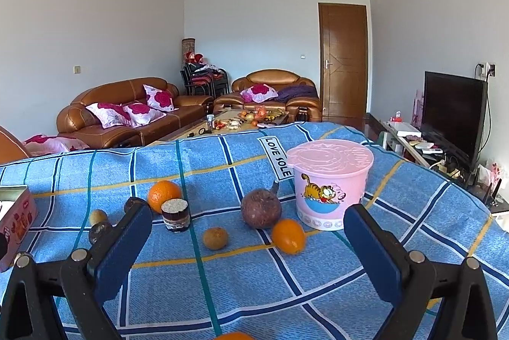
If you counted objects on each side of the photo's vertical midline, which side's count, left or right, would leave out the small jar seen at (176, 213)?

right

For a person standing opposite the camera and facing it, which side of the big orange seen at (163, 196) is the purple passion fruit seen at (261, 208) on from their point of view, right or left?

left

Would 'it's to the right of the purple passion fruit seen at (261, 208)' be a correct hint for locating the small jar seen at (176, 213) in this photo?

no

